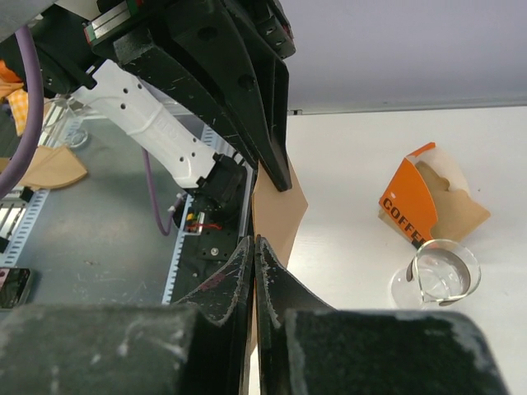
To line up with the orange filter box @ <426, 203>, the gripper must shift right.
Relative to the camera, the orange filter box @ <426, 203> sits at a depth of 45.5 cm.
